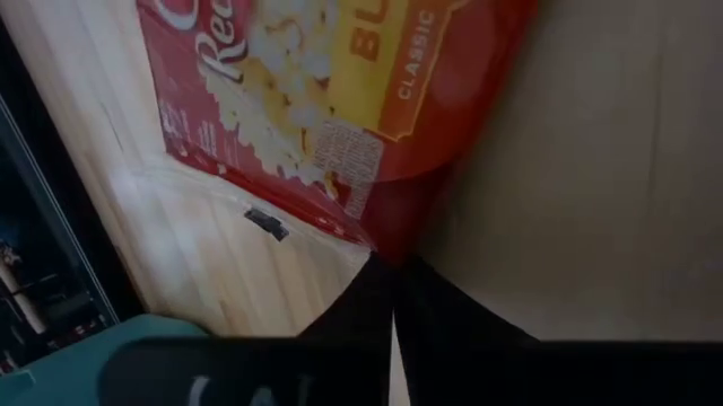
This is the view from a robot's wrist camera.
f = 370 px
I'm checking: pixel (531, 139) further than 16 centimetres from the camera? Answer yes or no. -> No
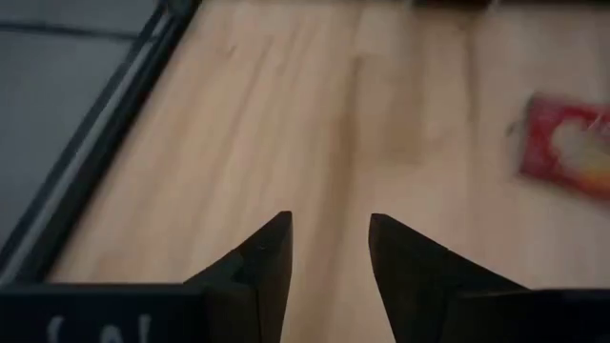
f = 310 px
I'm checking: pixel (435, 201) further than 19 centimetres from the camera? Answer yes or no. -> Yes
